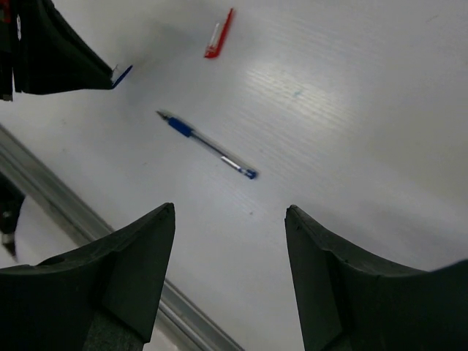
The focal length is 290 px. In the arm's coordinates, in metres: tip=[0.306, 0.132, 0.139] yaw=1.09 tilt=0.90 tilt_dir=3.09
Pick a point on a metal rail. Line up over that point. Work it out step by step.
Metal rail: at (66, 212)
Going straight down, the gripper lands at: (298, 185)
Offset right in the image ~ -0.357 m
Offset up in the image ~ -0.063 m
Image right, in the arm's axes = (cos(yaw), sin(yaw)) = (cos(1.09), sin(1.09)) = (0.462, 0.887)
Image up, in the arm's axes = (-sin(yaw), cos(yaw)) = (-0.887, 0.462)
Move = offset right * image right + offset up * image up = -0.357 * (0.462, 0.887) + (-0.063) * (-0.887, 0.462) = (-0.109, -0.346) m
Goal = tip + move = (0.306, 0.132) + (-0.109, -0.346) = (0.197, -0.214) m
Length of the move = sqrt((-0.109)**2 + (-0.346)**2) = 0.363 m
Lined up to begin with (within 0.02 m)? 0.363 >= 0.02, so no
